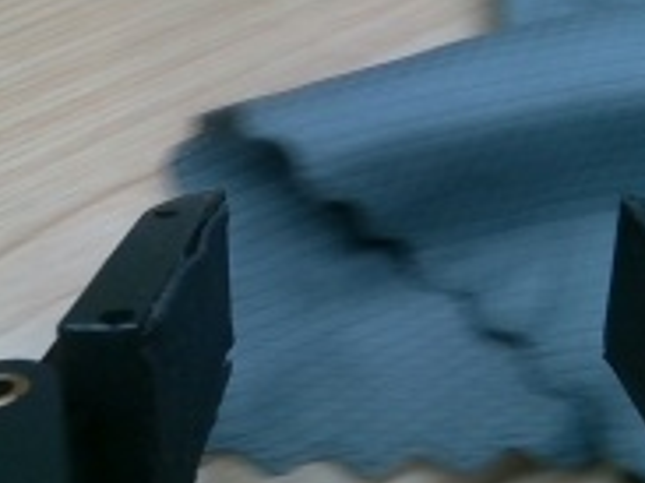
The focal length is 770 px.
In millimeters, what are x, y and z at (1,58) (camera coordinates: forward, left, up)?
(155, 65, 37)

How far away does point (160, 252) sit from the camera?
0.262ft

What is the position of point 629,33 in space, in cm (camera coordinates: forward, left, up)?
(11.9, -4.9, 3.3)

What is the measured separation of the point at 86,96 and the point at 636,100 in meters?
0.101

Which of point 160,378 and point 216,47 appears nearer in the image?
point 160,378

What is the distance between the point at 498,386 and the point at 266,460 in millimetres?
38

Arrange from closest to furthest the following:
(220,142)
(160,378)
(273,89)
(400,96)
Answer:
(160,378) < (400,96) < (220,142) < (273,89)

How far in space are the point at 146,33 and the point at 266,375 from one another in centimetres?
8.0

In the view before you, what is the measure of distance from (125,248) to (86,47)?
90 millimetres

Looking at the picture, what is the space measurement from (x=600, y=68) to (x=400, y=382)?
0.191 ft

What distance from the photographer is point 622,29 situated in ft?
0.384

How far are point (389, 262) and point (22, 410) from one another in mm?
67

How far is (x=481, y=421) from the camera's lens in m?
0.119

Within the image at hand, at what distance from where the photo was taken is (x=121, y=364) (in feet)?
0.222

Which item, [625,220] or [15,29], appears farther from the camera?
[15,29]

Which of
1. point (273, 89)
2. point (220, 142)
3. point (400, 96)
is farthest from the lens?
point (273, 89)

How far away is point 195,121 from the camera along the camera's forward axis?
5.82 inches

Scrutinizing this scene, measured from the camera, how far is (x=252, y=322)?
12.0 centimetres

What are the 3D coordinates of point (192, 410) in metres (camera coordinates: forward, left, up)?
(0.082, 0.014, -0.018)

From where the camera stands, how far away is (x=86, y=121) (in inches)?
5.80

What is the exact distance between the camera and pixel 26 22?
0.526ft

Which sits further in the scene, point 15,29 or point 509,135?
point 15,29

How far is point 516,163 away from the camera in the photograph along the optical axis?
0.368 ft
